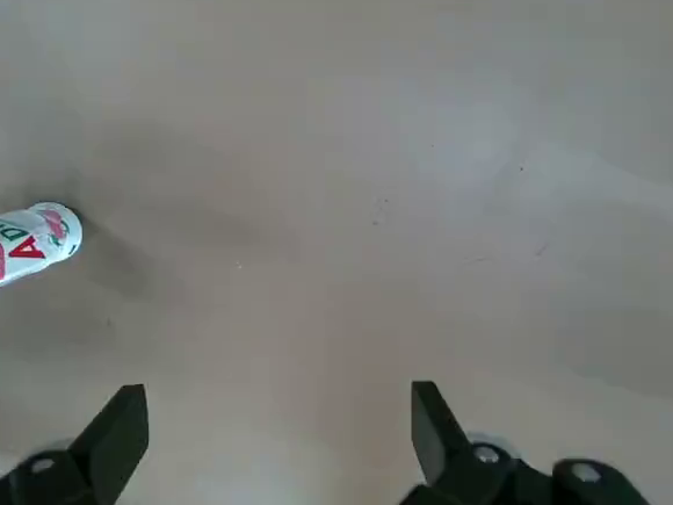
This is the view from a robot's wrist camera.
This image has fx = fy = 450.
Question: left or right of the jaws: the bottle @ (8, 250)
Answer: left

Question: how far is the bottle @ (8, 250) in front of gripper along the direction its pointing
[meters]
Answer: approx. 0.23 m

